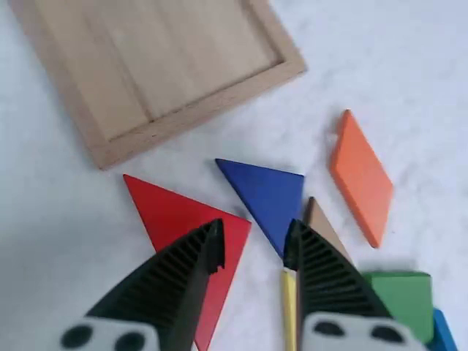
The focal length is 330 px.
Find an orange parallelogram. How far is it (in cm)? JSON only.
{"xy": [360, 176], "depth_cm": 17.9}
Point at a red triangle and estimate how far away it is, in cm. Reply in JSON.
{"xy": [183, 220], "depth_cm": 16.1}
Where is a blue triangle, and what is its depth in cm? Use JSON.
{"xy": [267, 191], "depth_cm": 17.0}
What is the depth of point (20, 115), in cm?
16.4
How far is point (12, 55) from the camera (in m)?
0.17
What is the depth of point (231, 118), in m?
0.18
